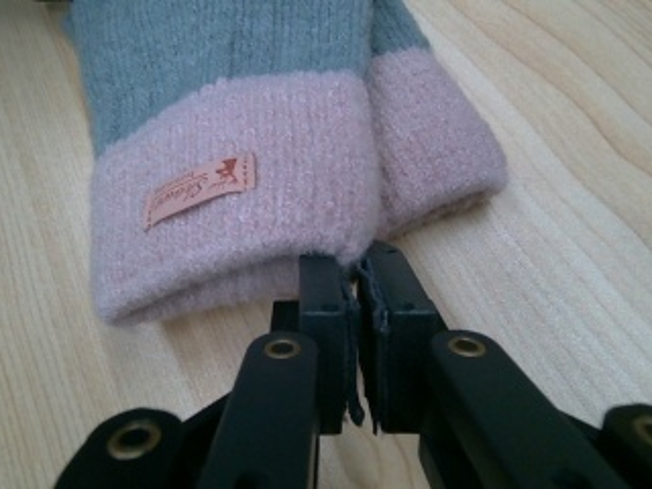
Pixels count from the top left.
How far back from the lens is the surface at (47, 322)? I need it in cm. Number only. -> 13.2
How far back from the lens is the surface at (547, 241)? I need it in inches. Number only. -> 5.1
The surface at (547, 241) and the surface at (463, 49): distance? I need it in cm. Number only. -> 7.1
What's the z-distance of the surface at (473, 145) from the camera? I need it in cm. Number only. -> 12.8
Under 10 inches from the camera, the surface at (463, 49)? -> Yes.
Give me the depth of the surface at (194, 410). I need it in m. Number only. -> 0.120
